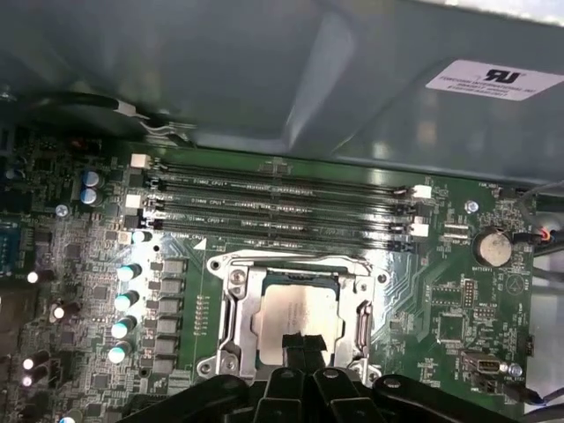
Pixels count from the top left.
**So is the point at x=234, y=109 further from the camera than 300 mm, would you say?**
no

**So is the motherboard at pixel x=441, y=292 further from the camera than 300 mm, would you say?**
no

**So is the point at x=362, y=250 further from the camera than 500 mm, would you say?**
no

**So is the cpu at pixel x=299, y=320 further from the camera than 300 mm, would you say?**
no

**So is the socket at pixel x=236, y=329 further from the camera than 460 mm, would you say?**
no

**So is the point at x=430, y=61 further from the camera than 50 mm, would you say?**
yes

